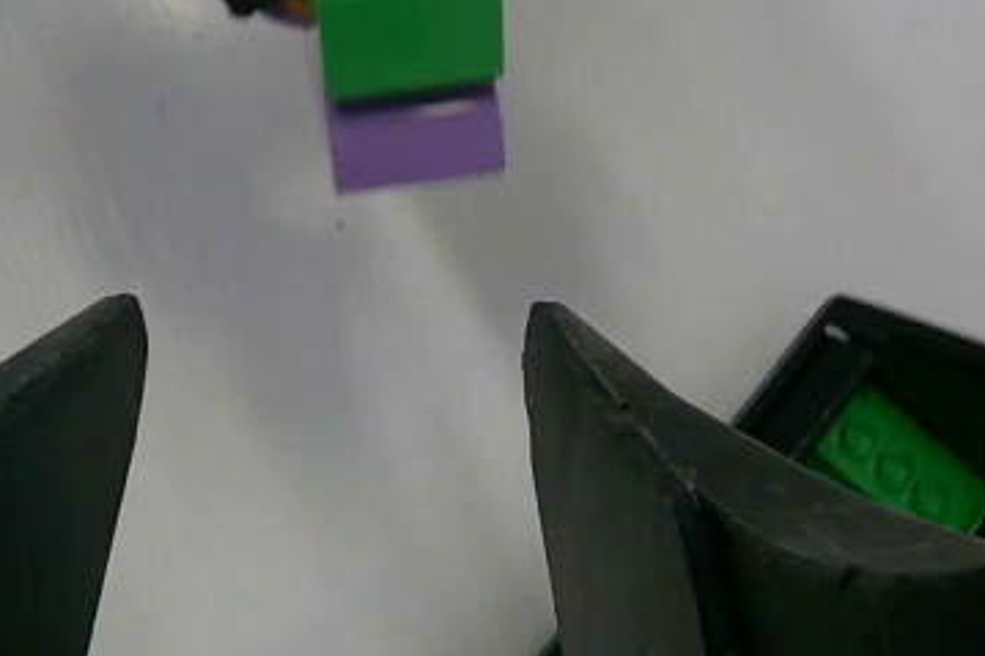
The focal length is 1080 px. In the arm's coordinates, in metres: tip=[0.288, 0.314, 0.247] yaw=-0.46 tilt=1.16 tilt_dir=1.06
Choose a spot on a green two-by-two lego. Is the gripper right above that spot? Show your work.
Green two-by-two lego: at (410, 1)
Where the gripper would land: (275, 426)
Gap right in the image ≈ 0.013 m
Gap up in the image ≈ 0.055 m
Image right, in the arm's axes = (cos(yaw), sin(yaw)) = (cos(-0.46), sin(-0.46)) = (0.896, -0.444)
Image up, in the arm's axes = (-sin(yaw), cos(yaw)) = (0.444, 0.896)
Move = gap right * image right + gap up * image up = 0.013 * (0.896, -0.444) + 0.055 * (0.444, 0.896) = (0.036, 0.044) m
New position = tip + move = (0.288, 0.314) + (0.036, 0.044) = (0.324, 0.358) m
Length of the move = sqrt(0.036^2 + 0.044^2) = 0.057 m
Lined up (within 0.02 m)? 0.057 >= 0.02, so no
